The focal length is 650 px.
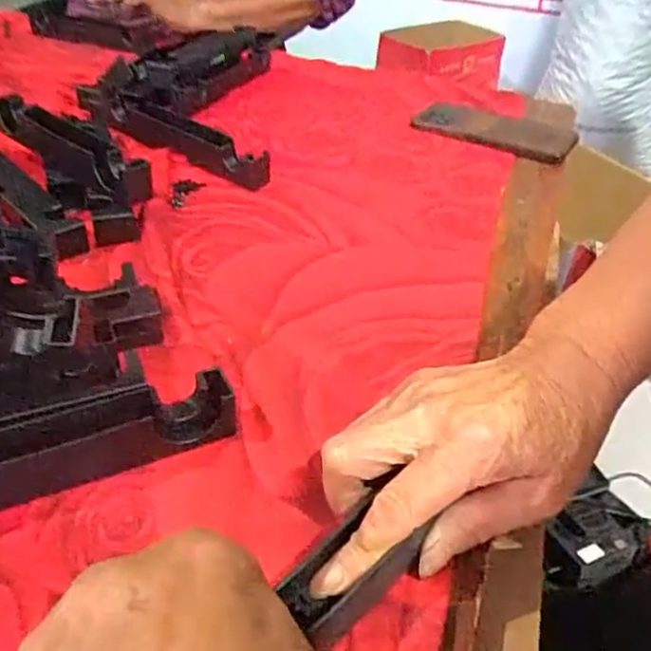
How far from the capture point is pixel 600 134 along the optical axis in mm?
1668

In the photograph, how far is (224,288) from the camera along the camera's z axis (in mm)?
439

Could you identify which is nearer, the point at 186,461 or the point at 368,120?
the point at 186,461

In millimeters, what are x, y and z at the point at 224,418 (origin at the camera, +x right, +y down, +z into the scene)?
(-53, 48, 343)

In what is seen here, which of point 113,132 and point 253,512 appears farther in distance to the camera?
point 113,132

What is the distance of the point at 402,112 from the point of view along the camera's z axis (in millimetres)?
704

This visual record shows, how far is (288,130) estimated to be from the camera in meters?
0.661

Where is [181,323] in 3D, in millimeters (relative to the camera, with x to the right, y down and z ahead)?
(-89, -1, 407)

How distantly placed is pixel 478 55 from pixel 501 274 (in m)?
1.382

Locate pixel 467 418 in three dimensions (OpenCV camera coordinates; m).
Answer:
(0.059, 0.039, 0.273)

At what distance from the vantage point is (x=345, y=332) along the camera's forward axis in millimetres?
408

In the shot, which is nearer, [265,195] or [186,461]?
[186,461]

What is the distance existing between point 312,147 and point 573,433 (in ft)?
1.416

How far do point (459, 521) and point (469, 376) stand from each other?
65mm

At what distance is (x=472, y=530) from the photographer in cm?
27.9

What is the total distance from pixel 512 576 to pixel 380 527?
0.084 metres

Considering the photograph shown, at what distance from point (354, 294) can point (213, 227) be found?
0.457 feet

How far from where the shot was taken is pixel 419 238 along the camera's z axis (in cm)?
51.0

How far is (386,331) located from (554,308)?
11.9cm

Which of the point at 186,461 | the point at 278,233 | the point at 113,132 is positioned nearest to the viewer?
the point at 186,461

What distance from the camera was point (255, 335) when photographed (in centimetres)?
40.8

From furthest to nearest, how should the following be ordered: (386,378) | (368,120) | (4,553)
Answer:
(368,120) > (386,378) > (4,553)

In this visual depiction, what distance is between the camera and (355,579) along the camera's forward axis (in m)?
0.258
